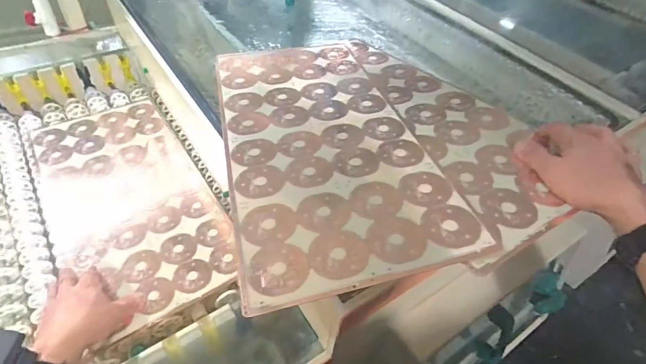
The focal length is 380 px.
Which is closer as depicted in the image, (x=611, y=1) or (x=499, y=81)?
(x=499, y=81)

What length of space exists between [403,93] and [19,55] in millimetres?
807

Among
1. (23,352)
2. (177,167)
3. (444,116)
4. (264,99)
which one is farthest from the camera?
(177,167)

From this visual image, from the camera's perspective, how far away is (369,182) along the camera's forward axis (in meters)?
0.433

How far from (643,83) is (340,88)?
677 mm

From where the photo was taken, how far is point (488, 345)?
2.338 feet

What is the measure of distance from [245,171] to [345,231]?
0.152m

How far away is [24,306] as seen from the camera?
0.552 meters

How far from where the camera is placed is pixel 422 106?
54.9 centimetres

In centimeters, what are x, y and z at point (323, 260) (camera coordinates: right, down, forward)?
(0.0, 7.4, 36.0)

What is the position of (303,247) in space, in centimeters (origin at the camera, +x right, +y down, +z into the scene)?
(-1.9, 6.4, 37.1)

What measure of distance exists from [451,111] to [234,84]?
33.7 centimetres

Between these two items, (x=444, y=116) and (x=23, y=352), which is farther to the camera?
(x=444, y=116)

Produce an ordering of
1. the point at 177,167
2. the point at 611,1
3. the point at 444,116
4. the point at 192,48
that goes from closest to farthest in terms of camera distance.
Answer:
1. the point at 444,116
2. the point at 177,167
3. the point at 192,48
4. the point at 611,1

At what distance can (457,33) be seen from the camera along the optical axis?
31.37 inches

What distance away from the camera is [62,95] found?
83.9 centimetres

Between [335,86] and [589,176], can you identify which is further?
[335,86]

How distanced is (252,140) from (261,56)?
0.233 m

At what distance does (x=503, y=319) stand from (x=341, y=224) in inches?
16.65

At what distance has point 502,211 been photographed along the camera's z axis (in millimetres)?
398

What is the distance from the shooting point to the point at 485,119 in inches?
20.19

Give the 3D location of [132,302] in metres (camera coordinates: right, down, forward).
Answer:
(-0.264, 0.167, 0.524)

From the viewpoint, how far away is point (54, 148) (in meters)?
0.725
